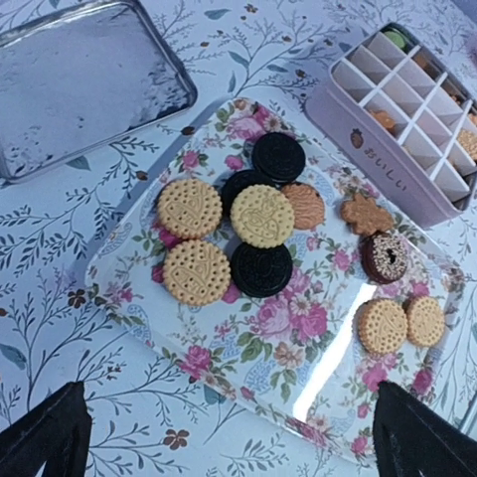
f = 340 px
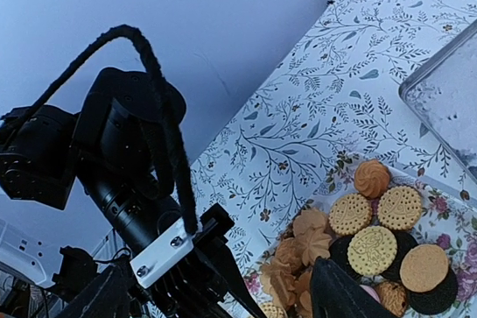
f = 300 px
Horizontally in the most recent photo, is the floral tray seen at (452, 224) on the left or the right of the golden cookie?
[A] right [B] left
A
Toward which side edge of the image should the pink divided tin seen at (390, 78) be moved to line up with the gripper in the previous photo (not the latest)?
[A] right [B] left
B
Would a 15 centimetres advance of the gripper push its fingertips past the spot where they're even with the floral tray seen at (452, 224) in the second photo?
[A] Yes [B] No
A
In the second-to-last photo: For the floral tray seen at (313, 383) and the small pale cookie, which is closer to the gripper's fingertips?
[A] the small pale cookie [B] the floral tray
A
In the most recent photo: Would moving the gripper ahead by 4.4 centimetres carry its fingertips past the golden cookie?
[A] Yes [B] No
B
